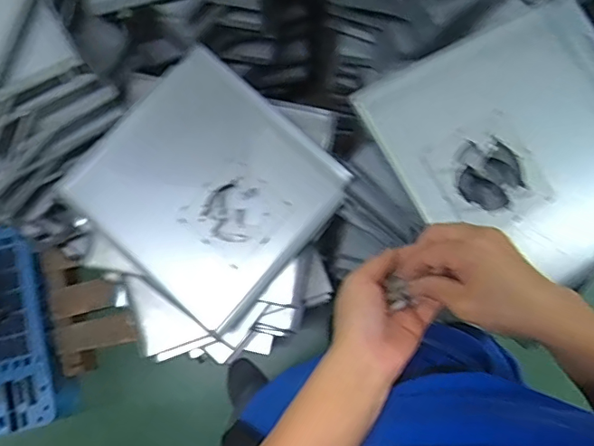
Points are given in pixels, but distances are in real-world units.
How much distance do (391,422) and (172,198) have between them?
20.59 inches

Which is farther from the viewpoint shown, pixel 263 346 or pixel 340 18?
pixel 263 346

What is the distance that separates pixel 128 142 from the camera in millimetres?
818

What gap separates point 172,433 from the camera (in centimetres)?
132.4

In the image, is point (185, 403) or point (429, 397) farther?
point (185, 403)

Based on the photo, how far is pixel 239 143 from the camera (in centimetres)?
82.0

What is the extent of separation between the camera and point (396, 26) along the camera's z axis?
83.3 centimetres

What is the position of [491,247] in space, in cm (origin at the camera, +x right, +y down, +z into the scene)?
(15.7, 2.0, 41.5)

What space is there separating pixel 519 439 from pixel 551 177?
16.74 inches

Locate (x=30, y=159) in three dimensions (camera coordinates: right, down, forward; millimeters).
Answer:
(-384, -91, 753)

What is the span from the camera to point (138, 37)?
0.931 m

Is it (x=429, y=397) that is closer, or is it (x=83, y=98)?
(x=429, y=397)

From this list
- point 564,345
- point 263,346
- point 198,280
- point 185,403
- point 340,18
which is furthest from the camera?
point 185,403

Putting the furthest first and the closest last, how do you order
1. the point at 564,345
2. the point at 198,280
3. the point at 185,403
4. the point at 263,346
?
the point at 185,403 → the point at 263,346 → the point at 198,280 → the point at 564,345

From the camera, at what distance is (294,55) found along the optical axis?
1.038 meters

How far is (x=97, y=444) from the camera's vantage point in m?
1.333

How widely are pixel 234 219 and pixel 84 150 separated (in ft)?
0.851

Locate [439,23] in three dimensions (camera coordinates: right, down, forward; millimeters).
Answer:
(202, -282, 726)

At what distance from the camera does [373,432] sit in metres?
0.409

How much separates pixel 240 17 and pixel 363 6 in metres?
0.194

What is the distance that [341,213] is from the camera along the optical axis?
0.812m

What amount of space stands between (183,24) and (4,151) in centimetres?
32.8

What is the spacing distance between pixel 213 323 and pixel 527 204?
474mm
